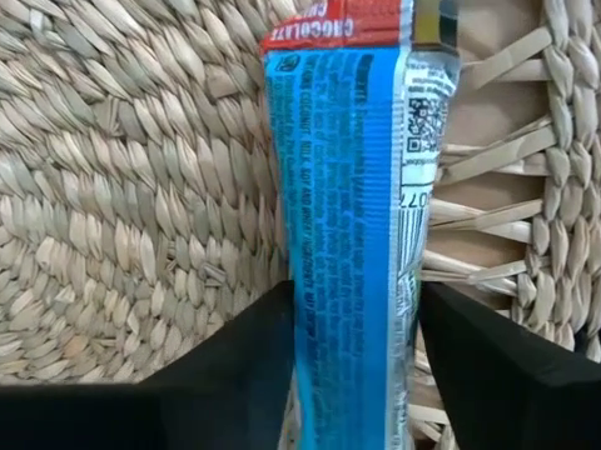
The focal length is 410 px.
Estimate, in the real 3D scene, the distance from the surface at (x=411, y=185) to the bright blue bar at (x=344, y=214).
0.5 inches
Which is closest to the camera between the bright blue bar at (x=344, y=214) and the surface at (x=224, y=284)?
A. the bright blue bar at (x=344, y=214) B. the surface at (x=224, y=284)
A
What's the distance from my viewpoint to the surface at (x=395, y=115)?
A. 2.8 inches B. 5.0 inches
A
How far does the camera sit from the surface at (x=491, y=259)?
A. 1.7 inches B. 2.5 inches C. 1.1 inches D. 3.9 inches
D
